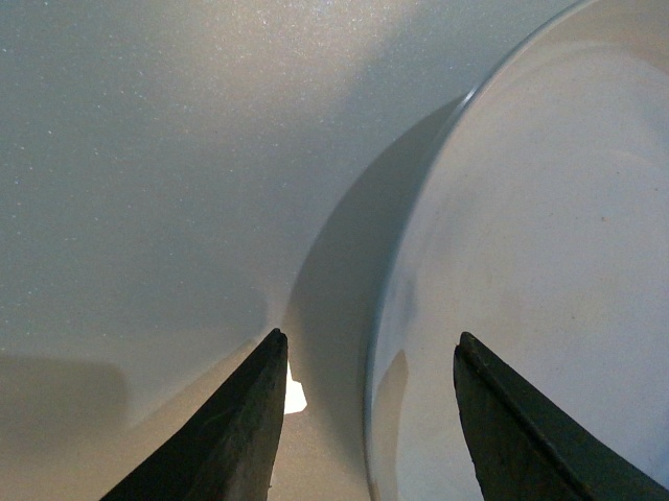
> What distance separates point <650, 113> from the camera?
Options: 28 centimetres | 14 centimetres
14 centimetres
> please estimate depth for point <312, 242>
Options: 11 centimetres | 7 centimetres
11 centimetres
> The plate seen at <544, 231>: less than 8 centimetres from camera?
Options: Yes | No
No
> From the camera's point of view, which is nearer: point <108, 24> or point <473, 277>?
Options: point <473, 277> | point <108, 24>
point <108, 24>
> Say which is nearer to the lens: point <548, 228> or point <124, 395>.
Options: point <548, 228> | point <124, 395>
point <124, 395>
